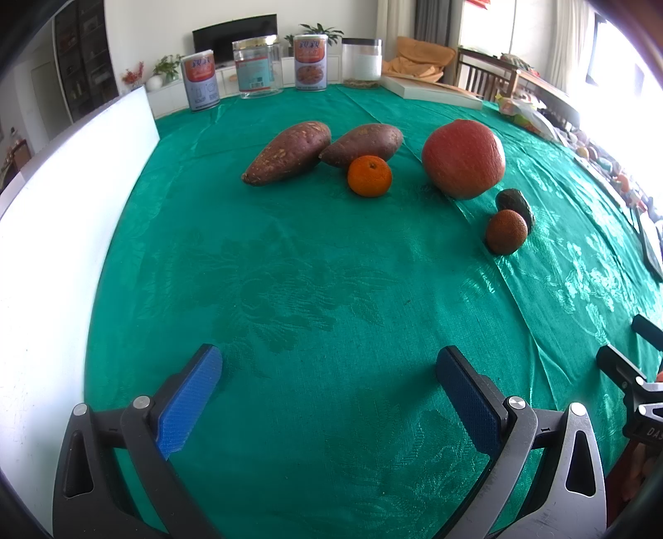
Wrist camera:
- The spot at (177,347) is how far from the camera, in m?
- Roughly 0.114 m.
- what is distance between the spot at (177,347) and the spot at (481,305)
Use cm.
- Around 17.0 cm, point to point.
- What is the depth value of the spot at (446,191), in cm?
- Estimated at 17.7 cm.
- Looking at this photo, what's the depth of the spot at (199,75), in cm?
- I'd say 31.0 cm.
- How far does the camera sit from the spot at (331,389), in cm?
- I'd estimate 10.5 cm.
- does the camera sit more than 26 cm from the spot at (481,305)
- No
